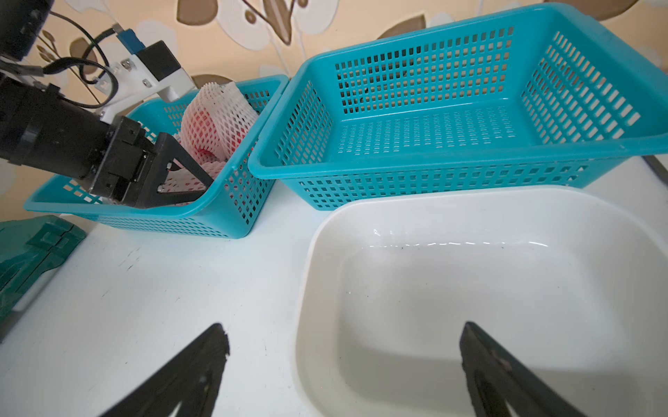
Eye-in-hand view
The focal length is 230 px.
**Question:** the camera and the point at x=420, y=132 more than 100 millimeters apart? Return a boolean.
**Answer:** true

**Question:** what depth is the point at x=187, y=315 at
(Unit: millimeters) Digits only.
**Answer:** 277

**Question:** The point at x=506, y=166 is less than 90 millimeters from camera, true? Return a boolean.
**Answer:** false

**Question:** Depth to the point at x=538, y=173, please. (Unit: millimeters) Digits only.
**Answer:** 190

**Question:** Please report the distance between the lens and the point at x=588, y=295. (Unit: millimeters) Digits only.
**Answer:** 189

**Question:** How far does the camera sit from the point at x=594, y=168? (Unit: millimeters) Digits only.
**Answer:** 182

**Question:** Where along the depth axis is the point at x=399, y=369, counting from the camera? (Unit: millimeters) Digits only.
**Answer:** 194

